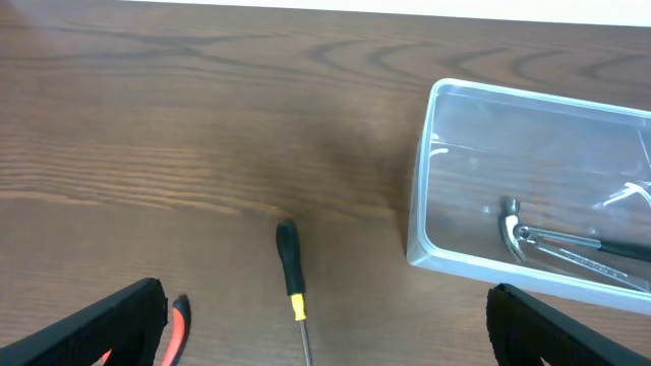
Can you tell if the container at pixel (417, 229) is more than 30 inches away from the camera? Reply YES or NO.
NO
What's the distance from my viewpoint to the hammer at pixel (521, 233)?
roughly 360 millimeters
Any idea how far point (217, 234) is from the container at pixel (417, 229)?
roughly 217 millimeters
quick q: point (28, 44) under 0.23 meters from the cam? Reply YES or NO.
NO
